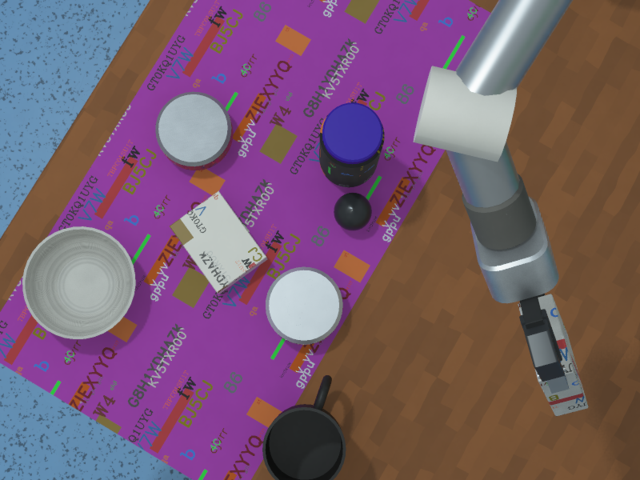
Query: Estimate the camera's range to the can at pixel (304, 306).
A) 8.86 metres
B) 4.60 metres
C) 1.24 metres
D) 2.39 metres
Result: C)
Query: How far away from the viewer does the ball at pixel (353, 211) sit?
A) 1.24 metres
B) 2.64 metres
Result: A)
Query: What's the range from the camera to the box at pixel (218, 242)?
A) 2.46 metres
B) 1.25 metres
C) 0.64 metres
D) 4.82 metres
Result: B)
